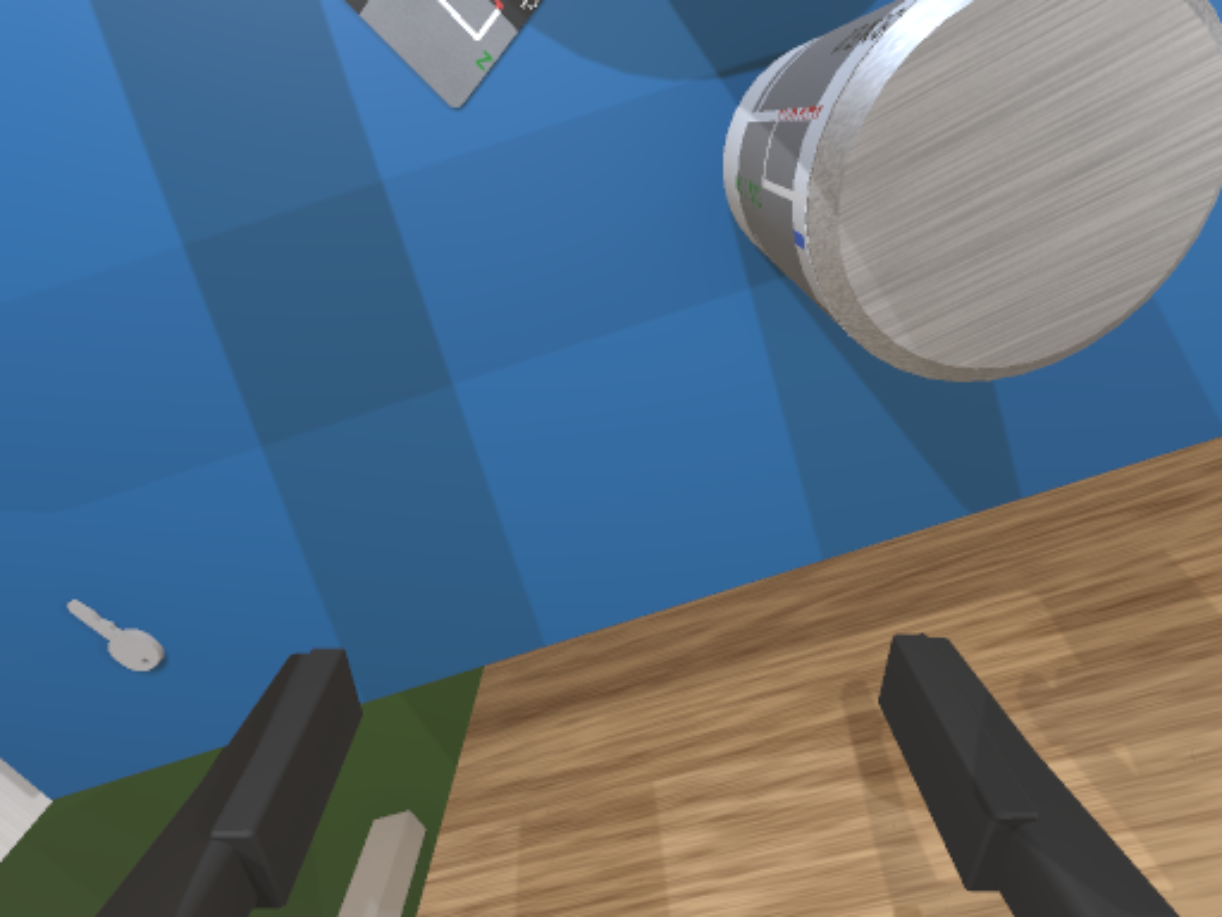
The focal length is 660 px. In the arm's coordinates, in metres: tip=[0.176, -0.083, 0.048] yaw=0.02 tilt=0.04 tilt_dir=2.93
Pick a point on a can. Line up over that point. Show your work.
Can: at (984, 173)
Where the gripper would land: (625, 386)
Offset right in the image ≈ 0.059 m
Offset up in the image ≈ 0.080 m
Image right, in the arm's axes = (cos(yaw), sin(yaw)) = (cos(0.02), sin(0.02)) = (1.000, 0.020)
Image up, in the arm's axes = (-sin(yaw), cos(yaw)) = (-0.020, 1.000)
Move = offset right × image right + offset up × image up = 0.059 × (1.000, 0.020) + 0.080 × (-0.020, 1.000) = (0.057, 0.081) m
Target = tip + move = (0.176, -0.083) + (0.057, 0.081) = (0.233, -0.002) m
Length of the move = √(0.057² + 0.081²) = 0.099 m
Lined up before moving (within 0.02 m)? 0.099 ≥ 0.02, so no
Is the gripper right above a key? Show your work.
Key: at (122, 643)
Where the gripper would land: (625, 386)
Offset right in the image ≈ -0.241 m
Offset up in the image ≈ -0.124 m
Image right, in the arm's axes = (cos(yaw), sin(yaw)) = (cos(0.02), sin(0.02)) = (1.000, 0.020)
Image up, in the arm's axes = (-sin(yaw), cos(yaw)) = (-0.020, 1.000)
Move = offset right × image right + offset up × image up = -0.241 × (1.000, 0.020) + (-0.124) × (-0.020, 1.000) = (-0.239, -0.129) m
Target = tip + move = (0.176, -0.083) + (-0.239, -0.129) = (-0.063, -0.212) m
Length of the move = √((-0.239)² + (-0.129)²) = 0.272 m
Lined up (within 0.02 m)? 0.272 ≥ 0.02, so no
